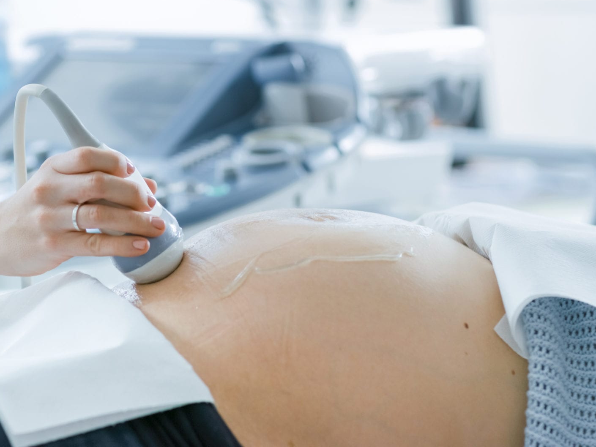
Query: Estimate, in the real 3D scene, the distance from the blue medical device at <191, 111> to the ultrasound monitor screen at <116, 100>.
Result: approx. 15.1 cm
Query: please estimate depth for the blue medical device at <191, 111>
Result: approx. 158.7 cm
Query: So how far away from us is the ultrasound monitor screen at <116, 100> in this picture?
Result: approx. 168.6 cm
